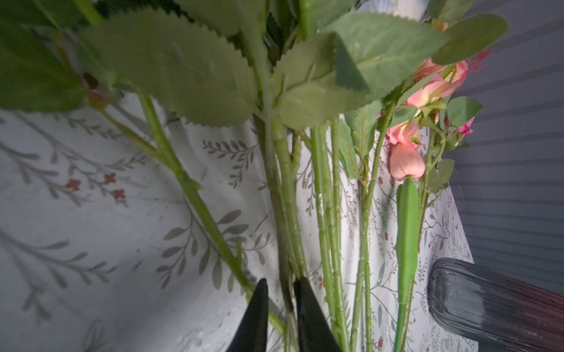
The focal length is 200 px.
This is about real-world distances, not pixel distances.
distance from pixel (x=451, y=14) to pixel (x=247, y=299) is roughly 268 mm
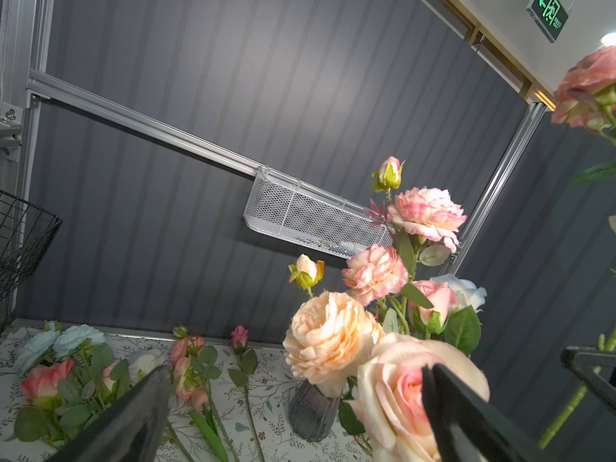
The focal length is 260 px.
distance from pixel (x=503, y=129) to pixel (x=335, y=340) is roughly 964 mm
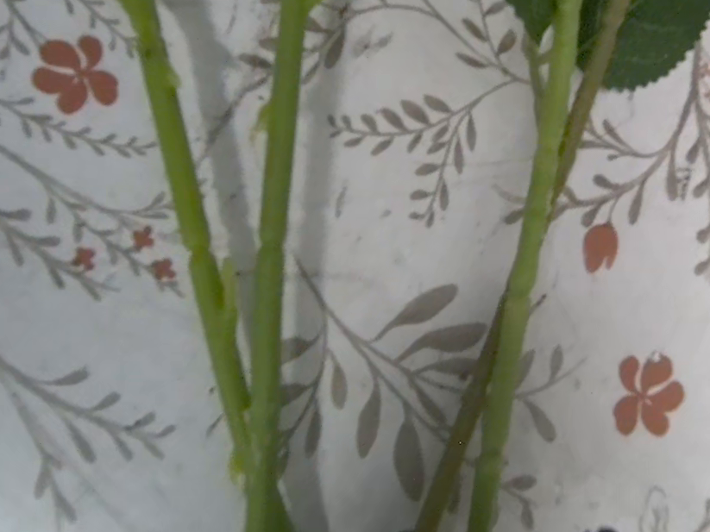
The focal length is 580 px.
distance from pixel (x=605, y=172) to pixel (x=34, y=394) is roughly 115 mm
